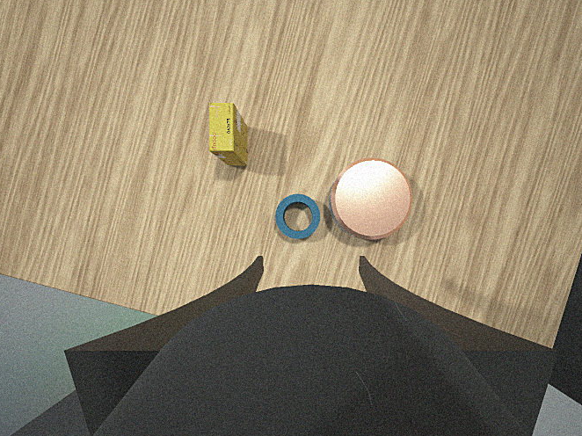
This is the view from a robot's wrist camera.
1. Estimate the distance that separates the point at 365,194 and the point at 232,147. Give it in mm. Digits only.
136
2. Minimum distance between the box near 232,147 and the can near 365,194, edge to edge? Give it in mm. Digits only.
99
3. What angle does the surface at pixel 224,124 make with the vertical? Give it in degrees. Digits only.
90
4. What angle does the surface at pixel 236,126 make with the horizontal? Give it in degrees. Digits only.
89
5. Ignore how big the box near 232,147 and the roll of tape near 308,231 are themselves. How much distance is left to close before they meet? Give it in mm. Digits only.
58
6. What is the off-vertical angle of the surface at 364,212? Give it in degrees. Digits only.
90
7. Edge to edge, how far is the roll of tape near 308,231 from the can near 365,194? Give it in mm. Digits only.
12
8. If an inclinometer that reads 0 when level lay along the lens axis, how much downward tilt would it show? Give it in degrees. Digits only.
86
